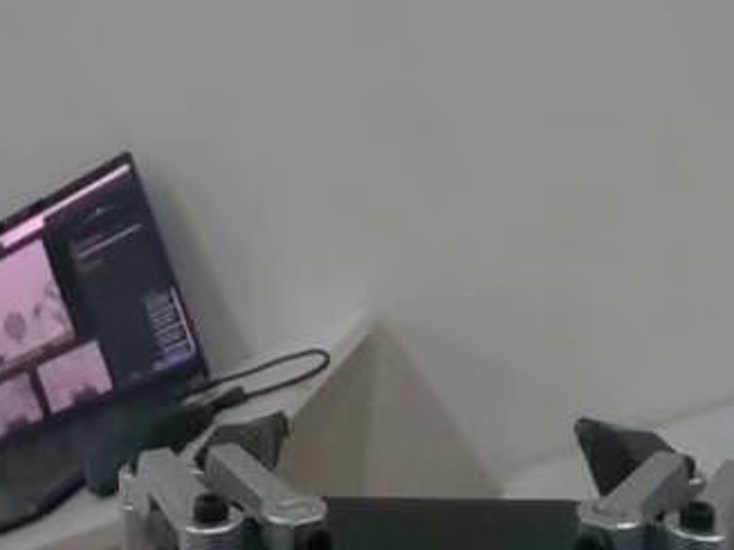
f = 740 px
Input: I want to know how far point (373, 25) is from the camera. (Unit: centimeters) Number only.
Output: 72.3
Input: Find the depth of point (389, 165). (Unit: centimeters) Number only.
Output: 74.9
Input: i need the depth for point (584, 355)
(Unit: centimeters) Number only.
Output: 72.7
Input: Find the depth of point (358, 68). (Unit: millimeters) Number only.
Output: 738
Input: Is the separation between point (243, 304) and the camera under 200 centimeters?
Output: Yes
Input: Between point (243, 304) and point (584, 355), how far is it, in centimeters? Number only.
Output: 37.5
